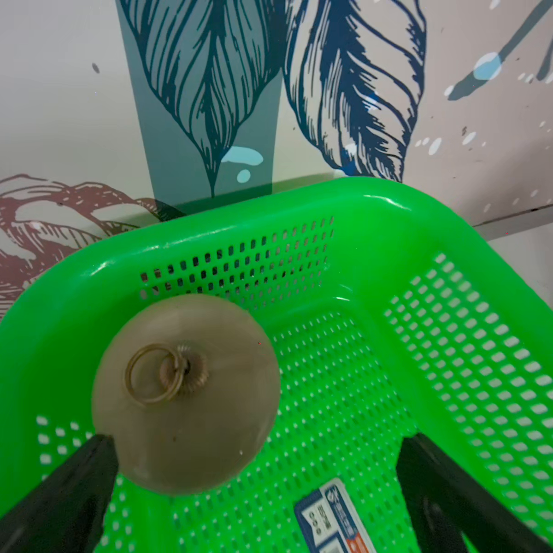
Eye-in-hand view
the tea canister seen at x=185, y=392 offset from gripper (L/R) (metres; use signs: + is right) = -0.030
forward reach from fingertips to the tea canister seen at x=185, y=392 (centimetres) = 2.9
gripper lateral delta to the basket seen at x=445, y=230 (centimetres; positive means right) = 11.8
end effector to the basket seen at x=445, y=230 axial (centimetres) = 12.4
